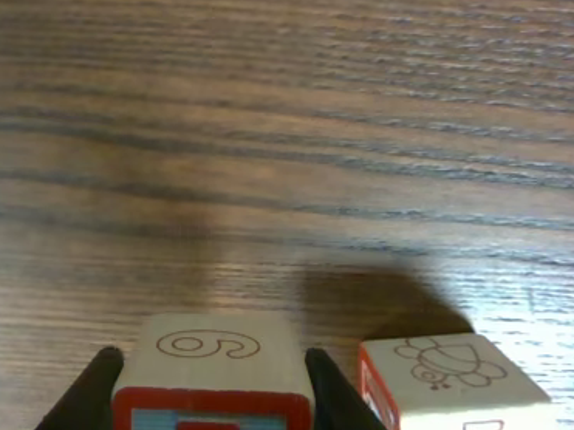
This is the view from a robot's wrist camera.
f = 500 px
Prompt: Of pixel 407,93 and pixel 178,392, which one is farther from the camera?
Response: pixel 407,93

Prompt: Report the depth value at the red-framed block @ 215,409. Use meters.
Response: roughly 0.071 m

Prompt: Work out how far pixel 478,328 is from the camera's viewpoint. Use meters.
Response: roughly 0.137 m

